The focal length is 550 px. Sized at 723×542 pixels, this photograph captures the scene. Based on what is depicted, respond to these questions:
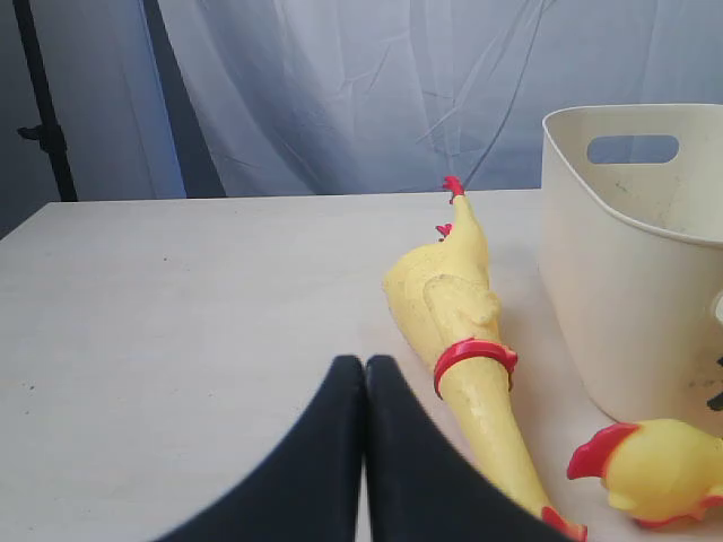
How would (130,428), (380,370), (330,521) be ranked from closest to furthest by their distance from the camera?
(330,521), (380,370), (130,428)

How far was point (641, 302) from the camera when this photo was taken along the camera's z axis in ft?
1.018

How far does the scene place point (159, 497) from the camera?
0.323 m

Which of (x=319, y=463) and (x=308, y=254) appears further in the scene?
(x=308, y=254)

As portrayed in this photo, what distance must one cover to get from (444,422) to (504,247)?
0.243 m

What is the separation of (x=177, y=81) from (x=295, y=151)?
203 millimetres

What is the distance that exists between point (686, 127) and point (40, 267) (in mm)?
625

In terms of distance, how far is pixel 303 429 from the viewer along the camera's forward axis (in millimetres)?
86

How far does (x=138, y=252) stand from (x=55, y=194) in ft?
1.057

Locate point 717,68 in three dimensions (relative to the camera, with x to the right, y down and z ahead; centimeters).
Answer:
(46.3, -23.0, 72.5)

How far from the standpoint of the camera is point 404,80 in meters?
0.770

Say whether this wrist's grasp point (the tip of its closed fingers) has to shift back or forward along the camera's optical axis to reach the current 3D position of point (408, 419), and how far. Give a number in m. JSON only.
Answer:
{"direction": "back", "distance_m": 0.031}

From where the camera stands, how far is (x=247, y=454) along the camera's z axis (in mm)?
347

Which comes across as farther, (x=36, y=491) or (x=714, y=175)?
(x=714, y=175)

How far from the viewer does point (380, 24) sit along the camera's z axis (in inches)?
28.88

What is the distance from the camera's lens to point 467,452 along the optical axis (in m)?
0.337

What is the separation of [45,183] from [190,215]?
294mm

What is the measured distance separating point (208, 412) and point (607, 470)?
0.810ft

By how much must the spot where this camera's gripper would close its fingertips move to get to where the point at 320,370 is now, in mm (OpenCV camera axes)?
(-31, 60, 291)

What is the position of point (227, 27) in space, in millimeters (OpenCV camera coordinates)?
(-179, -297, 761)

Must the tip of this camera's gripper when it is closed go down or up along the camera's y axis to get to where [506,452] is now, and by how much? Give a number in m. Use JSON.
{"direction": "down", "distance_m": 0.075}

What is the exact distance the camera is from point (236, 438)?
0.359 metres

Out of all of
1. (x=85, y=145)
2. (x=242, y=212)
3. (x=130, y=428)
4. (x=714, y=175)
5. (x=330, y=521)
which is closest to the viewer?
(x=330, y=521)

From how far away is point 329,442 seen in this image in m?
0.082

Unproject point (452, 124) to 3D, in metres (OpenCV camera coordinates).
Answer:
(0.133, -0.173, 0.794)

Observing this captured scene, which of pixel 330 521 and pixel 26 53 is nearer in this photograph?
pixel 330 521

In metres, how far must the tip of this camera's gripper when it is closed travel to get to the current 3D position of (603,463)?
0.221
